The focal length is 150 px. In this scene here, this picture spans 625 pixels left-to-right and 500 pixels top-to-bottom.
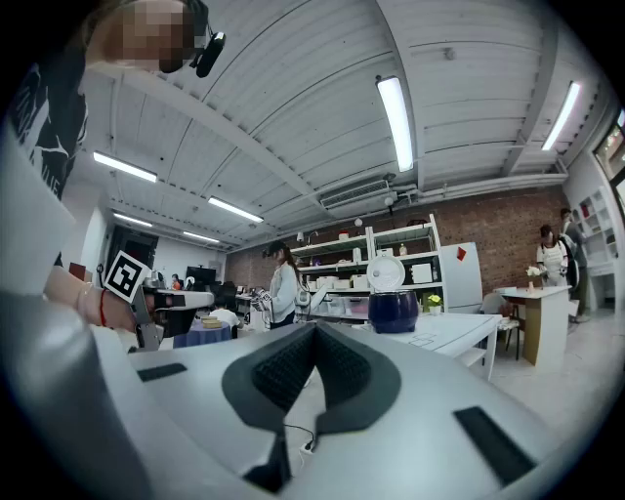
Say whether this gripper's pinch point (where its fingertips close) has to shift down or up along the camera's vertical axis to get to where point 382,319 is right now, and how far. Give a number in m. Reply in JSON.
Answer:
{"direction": "down", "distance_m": 0.302}

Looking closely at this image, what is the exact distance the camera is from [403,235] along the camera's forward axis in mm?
2189

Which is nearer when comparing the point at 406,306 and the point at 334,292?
the point at 406,306

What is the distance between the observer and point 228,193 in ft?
8.549

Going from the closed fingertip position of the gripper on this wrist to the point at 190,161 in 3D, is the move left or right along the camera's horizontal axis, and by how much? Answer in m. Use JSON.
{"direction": "left", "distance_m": 1.960}

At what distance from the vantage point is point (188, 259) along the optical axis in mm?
4511

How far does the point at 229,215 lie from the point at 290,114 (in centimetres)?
300.0

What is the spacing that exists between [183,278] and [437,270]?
23.624ft

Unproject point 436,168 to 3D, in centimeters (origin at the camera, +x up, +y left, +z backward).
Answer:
(138.8, -201.1, -189.6)

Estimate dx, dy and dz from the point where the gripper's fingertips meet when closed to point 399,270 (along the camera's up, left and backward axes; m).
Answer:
(-0.083, -0.579, -0.830)

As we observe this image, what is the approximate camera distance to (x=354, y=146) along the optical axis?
172.8 centimetres

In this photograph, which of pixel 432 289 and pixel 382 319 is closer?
pixel 382 319

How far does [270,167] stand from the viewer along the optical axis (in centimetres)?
182.7

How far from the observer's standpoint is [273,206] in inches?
126.12

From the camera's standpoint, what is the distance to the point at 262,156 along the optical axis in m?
1.699

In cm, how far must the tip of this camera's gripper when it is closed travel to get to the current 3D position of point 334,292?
251.3

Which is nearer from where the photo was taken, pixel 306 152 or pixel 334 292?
pixel 306 152

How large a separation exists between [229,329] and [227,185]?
8.058 feet

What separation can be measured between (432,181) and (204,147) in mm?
3796

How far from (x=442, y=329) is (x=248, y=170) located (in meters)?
2.880

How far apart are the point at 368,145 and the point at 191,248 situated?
6334 mm

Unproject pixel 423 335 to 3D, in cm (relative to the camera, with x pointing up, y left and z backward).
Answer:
(-40.1, -49.9, -54.6)

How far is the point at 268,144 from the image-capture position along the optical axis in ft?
5.447

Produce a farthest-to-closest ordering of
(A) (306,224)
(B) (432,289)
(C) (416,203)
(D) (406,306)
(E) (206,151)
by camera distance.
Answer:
(A) (306,224)
(C) (416,203)
(B) (432,289)
(E) (206,151)
(D) (406,306)

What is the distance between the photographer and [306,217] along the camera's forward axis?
12.429ft

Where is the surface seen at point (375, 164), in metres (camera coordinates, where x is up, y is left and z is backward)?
(1.338, -0.909, -2.019)

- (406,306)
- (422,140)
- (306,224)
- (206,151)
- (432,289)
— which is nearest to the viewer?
(406,306)
